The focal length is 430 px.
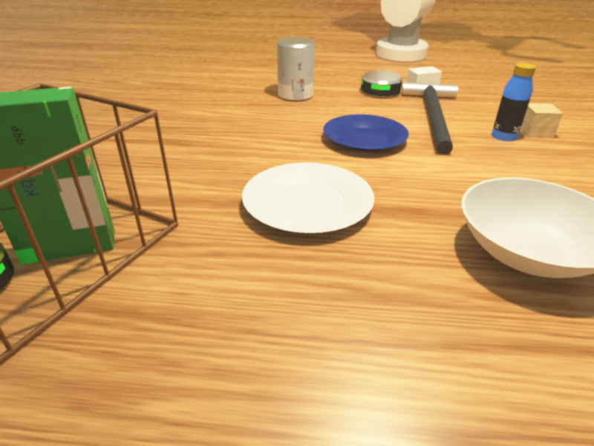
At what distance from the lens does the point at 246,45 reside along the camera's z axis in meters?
1.256

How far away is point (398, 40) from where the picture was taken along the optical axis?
1.124 m

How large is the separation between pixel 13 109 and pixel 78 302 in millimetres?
186

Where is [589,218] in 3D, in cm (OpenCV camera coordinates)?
(33.5, -0.6, 49.8)

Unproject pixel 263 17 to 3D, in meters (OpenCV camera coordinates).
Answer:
(-0.124, -0.753, 1.594)

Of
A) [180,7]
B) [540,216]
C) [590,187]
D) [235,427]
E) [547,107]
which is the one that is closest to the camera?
[235,427]

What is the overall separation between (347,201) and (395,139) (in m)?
0.206

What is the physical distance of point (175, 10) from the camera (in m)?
1.702

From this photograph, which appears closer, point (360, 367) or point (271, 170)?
point (360, 367)

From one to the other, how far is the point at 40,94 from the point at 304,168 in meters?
0.338

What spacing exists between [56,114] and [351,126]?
495mm

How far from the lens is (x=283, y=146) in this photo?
0.719m

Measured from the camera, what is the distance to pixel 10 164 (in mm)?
412

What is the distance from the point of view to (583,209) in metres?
0.506

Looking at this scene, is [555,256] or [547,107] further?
[547,107]

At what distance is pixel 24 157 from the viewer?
16.22 inches

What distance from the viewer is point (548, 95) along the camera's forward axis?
3.046 feet
